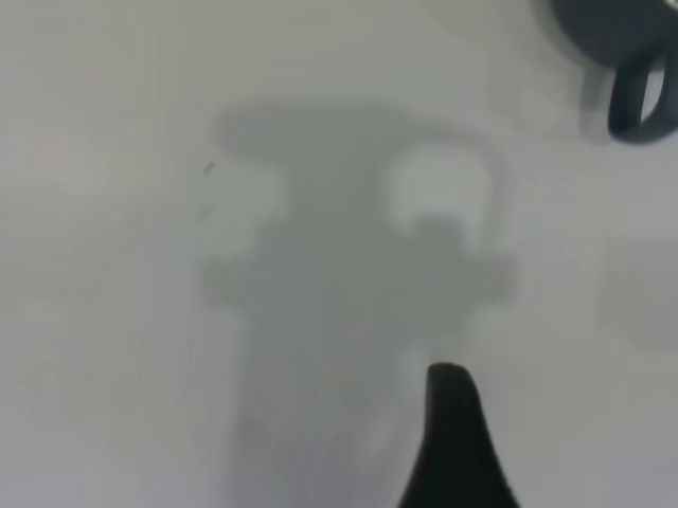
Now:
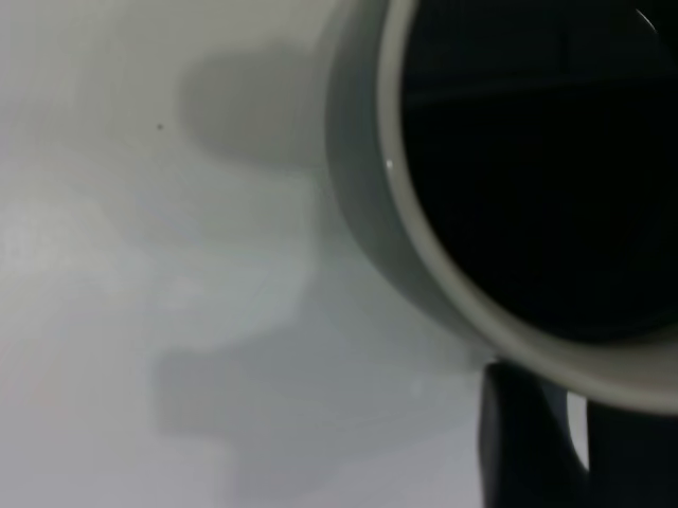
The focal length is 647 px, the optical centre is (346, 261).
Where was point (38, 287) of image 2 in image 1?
[352, 47]
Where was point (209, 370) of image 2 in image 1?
[433, 110]
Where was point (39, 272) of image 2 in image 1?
[354, 39]
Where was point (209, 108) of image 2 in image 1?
out of view
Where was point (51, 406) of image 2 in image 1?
[345, 115]
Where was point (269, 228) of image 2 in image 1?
[482, 34]
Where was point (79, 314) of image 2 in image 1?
[371, 66]
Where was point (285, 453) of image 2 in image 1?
[466, 164]
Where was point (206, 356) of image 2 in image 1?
[433, 101]
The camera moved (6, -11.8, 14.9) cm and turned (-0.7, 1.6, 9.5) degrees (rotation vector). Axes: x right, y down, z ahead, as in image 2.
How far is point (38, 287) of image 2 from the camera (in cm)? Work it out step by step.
Match in image 1: (352, 47)
Lens distortion: small
Corrected for the turn = (352, 47) rotated by (0.7, -1.6, -9.5) degrees = (298, 41)
Disparity in x = 298 − 38 = 260 px
Pixels from centre = 298 − 346 = -48 px
Depth = (focal length × move right − pixels from centre × move ahead) ÷ disparity = (647 × 6 − (-48) × 14.9) ÷ 260 = (3882 − (-715.2)) ÷ 260 = 4597.2 ÷ 260 = 17.7 cm
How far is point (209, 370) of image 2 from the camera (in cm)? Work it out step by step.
Match in image 1: (433, 110)
Lens distortion: small
Corrected for the turn = (433, 110) rotated by (0.7, -1.6, -9.5) degrees = (388, 91)
Disparity in y = 91 − 370 = -279 px
Pixels from centre = 91 − 261 = -170 px
Depth = (focal length × move down − pixels from centre × move ahead) ÷ disparity = (647 × (-11.8) − (-170) × 14.9) ÷ (-279) = (-7634.6 − (-2533)) ÷ (-279) = -5101.6 ÷ (-279) = 18.3 cm
